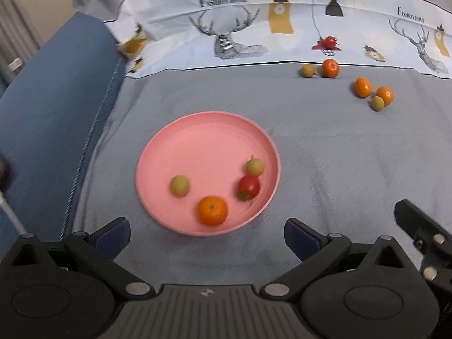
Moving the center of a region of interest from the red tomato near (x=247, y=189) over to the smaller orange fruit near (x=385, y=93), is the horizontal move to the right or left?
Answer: right
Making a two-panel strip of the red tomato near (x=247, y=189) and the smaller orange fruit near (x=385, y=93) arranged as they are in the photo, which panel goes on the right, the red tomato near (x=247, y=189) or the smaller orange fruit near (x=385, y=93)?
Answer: the smaller orange fruit
